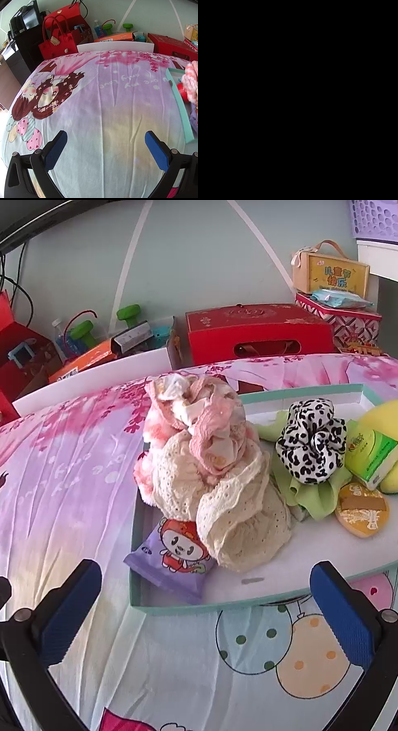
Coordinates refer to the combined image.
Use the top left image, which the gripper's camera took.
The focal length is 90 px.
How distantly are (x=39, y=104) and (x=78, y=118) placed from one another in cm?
15.4

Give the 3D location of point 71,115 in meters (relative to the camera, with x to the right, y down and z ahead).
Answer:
(-0.063, 0.038, 0.209)

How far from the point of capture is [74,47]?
0.47 m

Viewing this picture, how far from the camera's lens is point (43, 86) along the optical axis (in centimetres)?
30.5

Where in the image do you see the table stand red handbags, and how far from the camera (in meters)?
(56, 43), 0.468 meters

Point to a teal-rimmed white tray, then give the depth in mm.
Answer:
[181,103], 155 mm

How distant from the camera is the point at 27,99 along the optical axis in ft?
0.91

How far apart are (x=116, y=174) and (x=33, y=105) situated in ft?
0.99

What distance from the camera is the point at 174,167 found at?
0.122 ft

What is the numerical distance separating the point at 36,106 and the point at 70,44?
395mm

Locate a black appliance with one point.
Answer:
(24, 22)

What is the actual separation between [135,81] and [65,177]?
285mm

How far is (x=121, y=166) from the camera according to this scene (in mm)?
126

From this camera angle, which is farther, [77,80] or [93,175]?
[77,80]

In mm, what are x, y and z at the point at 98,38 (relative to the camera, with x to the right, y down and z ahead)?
(-8, -368, 494)

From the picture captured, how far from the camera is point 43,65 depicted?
0.42 meters

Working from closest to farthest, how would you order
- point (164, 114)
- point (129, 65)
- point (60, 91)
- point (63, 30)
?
point (164, 114), point (60, 91), point (129, 65), point (63, 30)

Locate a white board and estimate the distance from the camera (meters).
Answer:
(115, 45), 0.418 meters

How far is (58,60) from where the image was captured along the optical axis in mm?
433

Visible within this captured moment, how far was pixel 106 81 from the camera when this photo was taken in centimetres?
26.5

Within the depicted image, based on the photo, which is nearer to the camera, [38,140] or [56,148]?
[56,148]

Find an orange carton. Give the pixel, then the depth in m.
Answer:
(115, 38), 0.423 m
